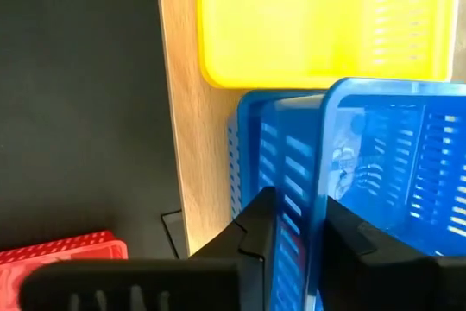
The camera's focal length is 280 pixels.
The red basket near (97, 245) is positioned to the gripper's left.
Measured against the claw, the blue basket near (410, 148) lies right.
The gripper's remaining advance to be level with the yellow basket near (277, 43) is 9.6cm.
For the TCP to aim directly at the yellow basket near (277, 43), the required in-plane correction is 0.6cm left and 5.9cm up.
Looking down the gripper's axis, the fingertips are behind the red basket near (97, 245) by 9.8cm.
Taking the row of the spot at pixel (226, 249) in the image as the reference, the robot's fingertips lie above it.
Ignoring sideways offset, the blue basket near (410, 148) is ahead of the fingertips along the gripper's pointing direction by 7.8cm.
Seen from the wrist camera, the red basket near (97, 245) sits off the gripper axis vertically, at 10.0cm down.
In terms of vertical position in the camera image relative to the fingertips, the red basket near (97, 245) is further down.
